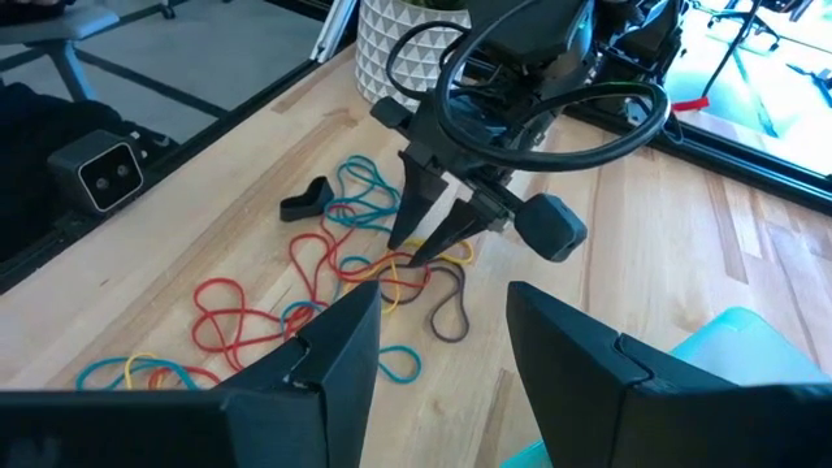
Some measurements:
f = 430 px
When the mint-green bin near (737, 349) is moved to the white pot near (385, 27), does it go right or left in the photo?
Left
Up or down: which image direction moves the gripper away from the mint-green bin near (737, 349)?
Up
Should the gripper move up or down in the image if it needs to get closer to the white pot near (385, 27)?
Up
